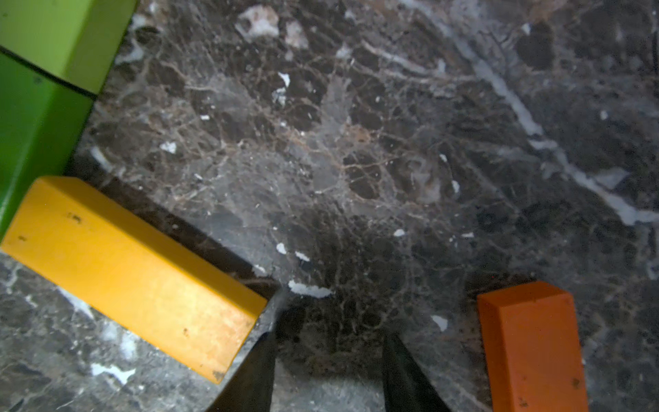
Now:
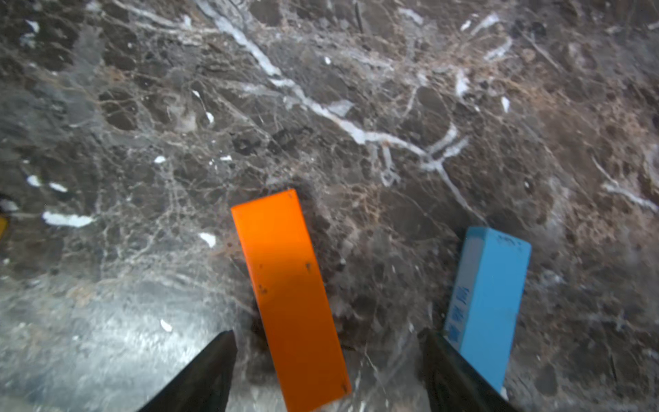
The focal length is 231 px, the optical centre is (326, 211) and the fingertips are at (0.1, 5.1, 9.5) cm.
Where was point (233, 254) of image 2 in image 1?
[464, 341]
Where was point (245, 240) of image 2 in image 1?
[509, 346]
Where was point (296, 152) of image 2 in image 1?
[547, 231]
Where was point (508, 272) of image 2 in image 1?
out of view
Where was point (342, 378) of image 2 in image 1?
out of view
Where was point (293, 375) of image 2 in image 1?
out of view
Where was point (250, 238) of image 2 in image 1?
[515, 344]
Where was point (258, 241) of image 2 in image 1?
[524, 349]
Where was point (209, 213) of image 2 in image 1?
[444, 295]
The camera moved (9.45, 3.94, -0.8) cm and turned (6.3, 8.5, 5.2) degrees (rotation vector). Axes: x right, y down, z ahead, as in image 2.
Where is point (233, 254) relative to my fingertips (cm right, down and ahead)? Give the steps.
Match in image 1: (464, 341)
Lens distortion: small
Without the rotation = (464, 341) rotated by (-6.3, -8.5, -5.2) degrees = (440, 353)
Parallax in x = 440 - 233 = 207 px
Pixels from centre = 440 - 326 = 114 px
Depth = (focal length * move right - pixels from centre * move ahead) / parallax = (231 * 9.45 - 114 * (-0.8)) / 207 = (2182.95 - (-91.2)) / 207 = 2274.15 / 207 = 11.0 cm
Right of the camera: about -4.4 cm
Down from the camera: about 1.9 cm
From the fingertips = (right, down, depth) - fingertips = (-4.4, 1.9, 11.0) - (0.1, 5.1, 9.5) = (-4.5, -3.2, 1.5) cm
Between the fingers? no
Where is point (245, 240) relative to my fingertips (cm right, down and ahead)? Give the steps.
Match in image 1: (509, 346)
Lens distortion: small
Without the rotation = (509, 346) rotated by (-6.3, -8.5, -5.2) degrees = (480, 350)
Parallax in x = 480 - 245 = 235 px
Pixels from centre = 480 - 326 = 154 px
Depth = (focal length * move right - pixels from centre * move ahead) / parallax = (231 * 9.45 - 154 * (-0.8)) / 235 = (2182.95 - (-123.2)) / 235 = 2306.15 / 235 = 9.8 cm
Right of the camera = (x - centre x) * depth / focal length = (245 - 326) * 9.8 / 231 = -3.4 cm
Down from the camera = (y - centre y) * depth / focal length = (240 - 211) * 9.8 / 231 = 1.2 cm
From the fingertips = (right, down, depth) - fingertips = (-3.4, 1.2, 9.8) - (0.1, 5.1, 9.5) = (-3.5, -3.9, 0.3) cm
Between the fingers? no
